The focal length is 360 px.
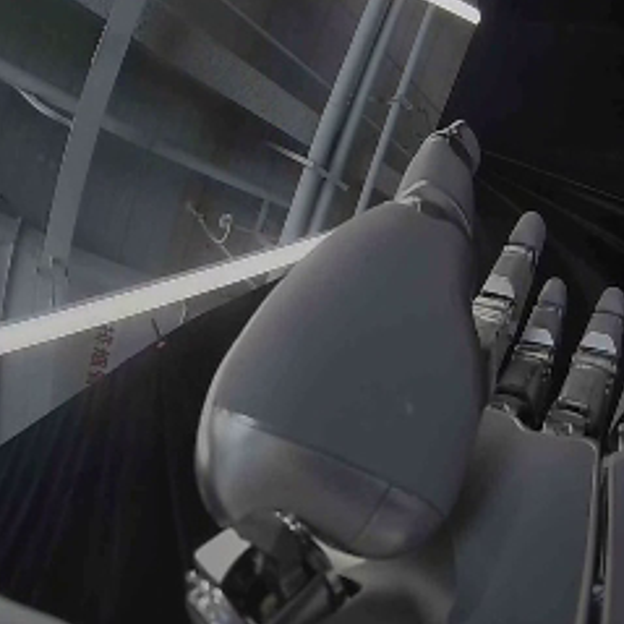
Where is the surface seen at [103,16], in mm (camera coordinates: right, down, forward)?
(-1286, -1195, 1610)

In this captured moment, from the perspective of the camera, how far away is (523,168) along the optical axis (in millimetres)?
1161

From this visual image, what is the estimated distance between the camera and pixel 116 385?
0.902 m

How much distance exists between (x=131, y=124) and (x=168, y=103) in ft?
0.939

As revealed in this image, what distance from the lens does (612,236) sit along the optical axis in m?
0.789

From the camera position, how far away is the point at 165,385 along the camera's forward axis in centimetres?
90.3

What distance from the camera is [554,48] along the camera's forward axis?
39.67 inches

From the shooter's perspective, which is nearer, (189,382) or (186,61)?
(189,382)

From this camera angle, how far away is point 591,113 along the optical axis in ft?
2.906

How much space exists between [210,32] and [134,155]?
0.879 meters

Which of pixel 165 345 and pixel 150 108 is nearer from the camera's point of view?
pixel 165 345

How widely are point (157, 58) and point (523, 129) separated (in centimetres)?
229.9

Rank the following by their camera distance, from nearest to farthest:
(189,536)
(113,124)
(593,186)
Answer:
(189,536), (593,186), (113,124)

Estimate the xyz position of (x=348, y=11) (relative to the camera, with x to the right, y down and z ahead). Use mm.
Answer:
(215, -1977, 2513)

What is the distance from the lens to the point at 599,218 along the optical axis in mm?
846

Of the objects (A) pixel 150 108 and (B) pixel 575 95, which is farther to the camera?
(A) pixel 150 108

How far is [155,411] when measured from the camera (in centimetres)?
83.0

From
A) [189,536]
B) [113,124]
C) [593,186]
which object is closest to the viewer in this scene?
[189,536]

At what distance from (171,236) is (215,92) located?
0.906m

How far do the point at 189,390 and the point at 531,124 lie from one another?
4.520 ft

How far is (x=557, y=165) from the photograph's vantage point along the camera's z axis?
101.0 cm

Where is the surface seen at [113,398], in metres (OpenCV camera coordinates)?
(-0.497, 0.190, 0.862)

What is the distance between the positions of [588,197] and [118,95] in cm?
269.6
